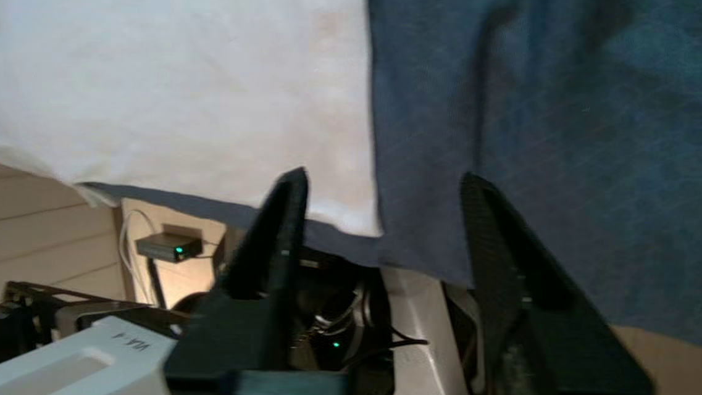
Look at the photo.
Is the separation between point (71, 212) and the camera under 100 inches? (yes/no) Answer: Yes
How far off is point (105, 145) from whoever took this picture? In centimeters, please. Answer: Depth: 34.5 centimeters.
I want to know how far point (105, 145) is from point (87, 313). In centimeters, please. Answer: 28.7 centimeters
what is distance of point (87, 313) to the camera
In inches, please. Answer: Point (87, 313) sits about 20.0 inches away.
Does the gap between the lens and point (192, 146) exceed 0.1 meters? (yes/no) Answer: Yes
